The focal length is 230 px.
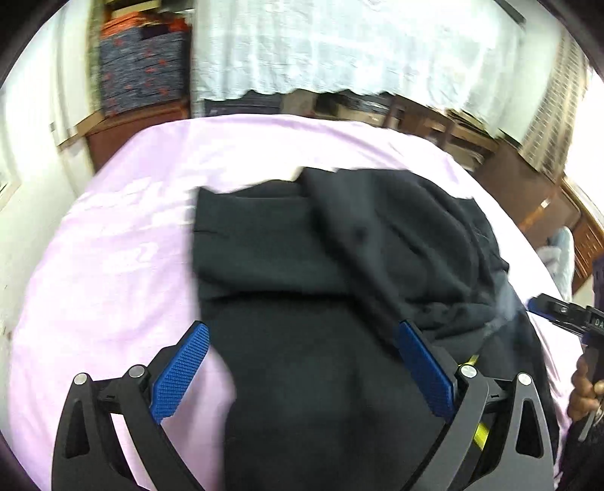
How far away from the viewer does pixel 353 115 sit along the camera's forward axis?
103.8cm

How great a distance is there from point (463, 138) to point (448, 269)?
56.90 inches

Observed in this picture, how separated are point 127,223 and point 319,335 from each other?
235mm

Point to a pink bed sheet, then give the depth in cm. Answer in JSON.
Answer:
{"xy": [113, 234], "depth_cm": 19.3}

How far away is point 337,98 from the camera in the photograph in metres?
1.003

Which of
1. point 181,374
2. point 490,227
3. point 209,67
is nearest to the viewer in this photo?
point 181,374

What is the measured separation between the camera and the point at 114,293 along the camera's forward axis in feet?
0.496

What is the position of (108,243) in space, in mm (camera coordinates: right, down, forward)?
(-210, -14, 184)

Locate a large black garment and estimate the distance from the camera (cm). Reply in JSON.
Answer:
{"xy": [321, 272], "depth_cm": 16.9}

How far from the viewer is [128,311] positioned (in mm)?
145

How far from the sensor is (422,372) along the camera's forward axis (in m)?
0.077

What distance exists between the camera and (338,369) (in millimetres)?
138

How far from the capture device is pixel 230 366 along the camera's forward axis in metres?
0.135

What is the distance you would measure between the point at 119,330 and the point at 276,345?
127 millimetres

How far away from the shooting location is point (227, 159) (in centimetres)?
32.1

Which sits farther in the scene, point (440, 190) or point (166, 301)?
point (440, 190)

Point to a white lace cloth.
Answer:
(340, 45)

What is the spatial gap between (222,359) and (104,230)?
0.685 ft

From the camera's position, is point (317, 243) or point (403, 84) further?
point (403, 84)

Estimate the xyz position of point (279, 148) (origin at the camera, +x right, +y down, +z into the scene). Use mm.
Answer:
(-40, -184, 368)
